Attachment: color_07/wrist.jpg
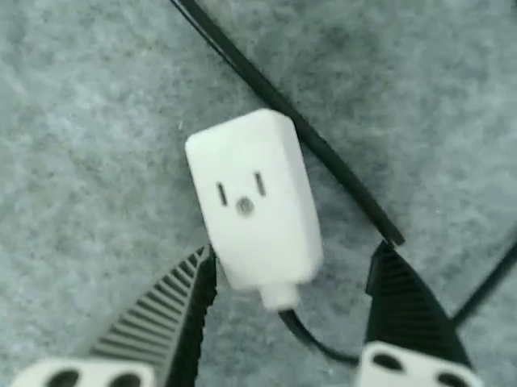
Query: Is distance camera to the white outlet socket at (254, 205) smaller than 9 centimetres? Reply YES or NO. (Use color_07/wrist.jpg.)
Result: NO.
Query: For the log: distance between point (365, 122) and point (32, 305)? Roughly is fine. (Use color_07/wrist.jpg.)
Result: Around 15 centimetres, point to point.
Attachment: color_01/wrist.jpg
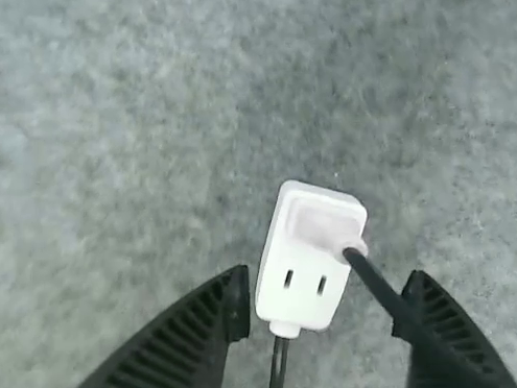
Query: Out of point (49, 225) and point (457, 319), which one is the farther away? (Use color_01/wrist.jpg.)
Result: Farther: point (49, 225)
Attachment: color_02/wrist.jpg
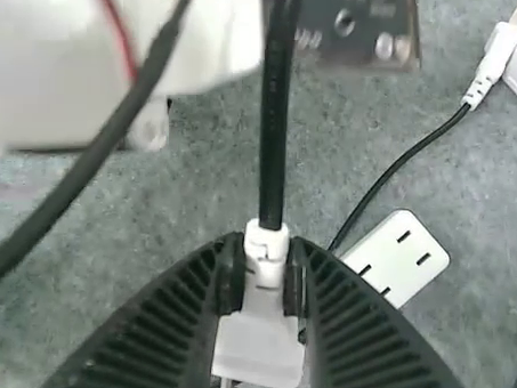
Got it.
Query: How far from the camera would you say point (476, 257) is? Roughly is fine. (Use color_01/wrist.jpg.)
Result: 18 centimetres.
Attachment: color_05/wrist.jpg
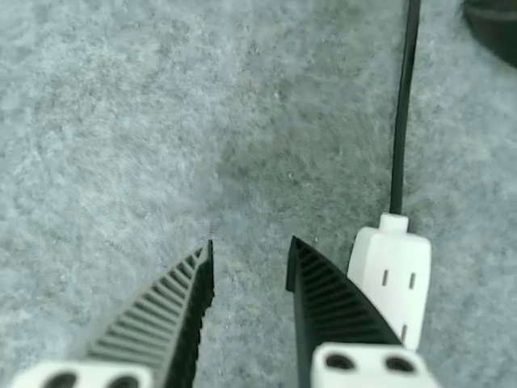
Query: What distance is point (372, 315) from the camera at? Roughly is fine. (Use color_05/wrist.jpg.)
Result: About 9 centimetres from the camera.
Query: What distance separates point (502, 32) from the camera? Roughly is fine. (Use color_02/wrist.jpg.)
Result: 22 centimetres, roughly.
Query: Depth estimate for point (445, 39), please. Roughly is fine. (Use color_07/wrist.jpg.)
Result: Looks like 11 centimetres.
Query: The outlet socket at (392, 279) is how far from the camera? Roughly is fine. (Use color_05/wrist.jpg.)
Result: Its depth is about 15 centimetres.
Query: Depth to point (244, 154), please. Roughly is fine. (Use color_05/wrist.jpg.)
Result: Point (244, 154) sits about 16 centimetres away.
